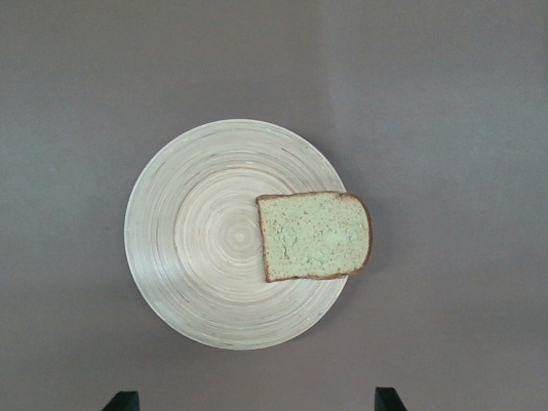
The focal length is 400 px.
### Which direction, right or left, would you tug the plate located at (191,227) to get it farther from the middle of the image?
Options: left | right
left

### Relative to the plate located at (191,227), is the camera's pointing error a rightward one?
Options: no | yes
yes

